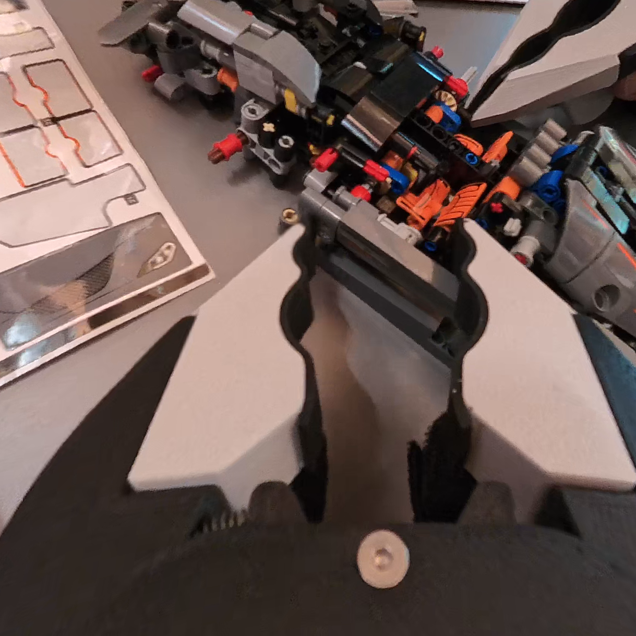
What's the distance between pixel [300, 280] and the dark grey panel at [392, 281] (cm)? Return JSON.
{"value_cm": 5}
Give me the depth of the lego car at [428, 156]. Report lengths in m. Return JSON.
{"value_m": 0.14}
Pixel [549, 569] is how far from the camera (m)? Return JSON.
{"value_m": 0.05}
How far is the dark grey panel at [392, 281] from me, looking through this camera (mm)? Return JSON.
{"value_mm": 144}
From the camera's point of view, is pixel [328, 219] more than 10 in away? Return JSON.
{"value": false}
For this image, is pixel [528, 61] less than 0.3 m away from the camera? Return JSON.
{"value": true}
